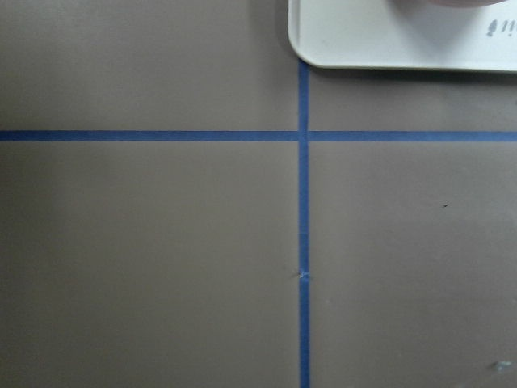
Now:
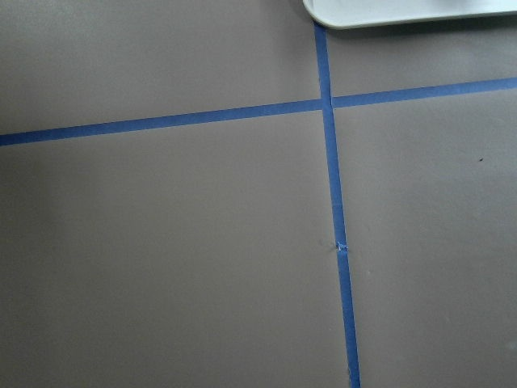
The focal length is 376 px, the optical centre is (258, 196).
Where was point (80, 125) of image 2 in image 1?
[66, 130]
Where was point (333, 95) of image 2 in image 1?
[309, 129]
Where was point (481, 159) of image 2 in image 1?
[445, 205]
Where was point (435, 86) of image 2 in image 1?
[407, 131]
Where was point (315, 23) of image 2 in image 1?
[299, 59]
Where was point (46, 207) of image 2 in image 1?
[24, 205]
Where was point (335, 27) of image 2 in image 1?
[318, 65]
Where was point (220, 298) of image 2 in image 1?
[181, 311]
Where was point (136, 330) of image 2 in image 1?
[96, 333]
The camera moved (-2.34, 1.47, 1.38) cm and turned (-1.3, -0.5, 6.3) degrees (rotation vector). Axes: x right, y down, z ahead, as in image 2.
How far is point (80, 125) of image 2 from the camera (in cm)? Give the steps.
Match in image 1: (66, 130)
Lens distortion: small
With the camera's turn undone = (66, 130) rotated by (1.3, 0.5, -6.3) degrees = (63, 143)
Shift in y = 143 − 125 = 18 px
Pixels from centre = 143 − 196 = -53 px
Depth = (focal length × move down − pixels from centre × move ahead) ÷ shift = (376 × 1.47 − (-53) × 1.38) ÷ 18 = (552.72 − (-73.14)) ÷ 18 = 625.86 ÷ 18 = 34.8 cm
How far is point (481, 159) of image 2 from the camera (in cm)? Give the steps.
Match in image 1: (445, 205)
Lens distortion: small
With the camera's turn undone = (445, 205) rotated by (1.3, 0.5, -6.3) degrees = (449, 176)
Shift in x = 449 − 481 = -32 px
Pixels from centre = 449 − 258 = 191 px
Depth = (focal length × move right − pixels from centre × move ahead) ÷ shift = (376 × (-2.34) − 191 × 1.38) ÷ (-32) = (-879.84 − 263.58) ÷ (-32) = -1143.42 ÷ (-32) = 35.7 cm
